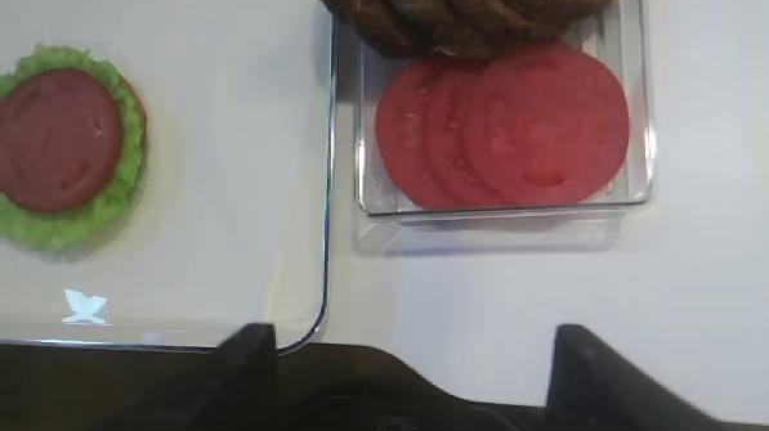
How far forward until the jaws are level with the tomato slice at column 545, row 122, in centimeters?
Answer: 19.5 cm
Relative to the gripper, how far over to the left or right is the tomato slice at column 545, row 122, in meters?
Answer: Right: 0.063 m
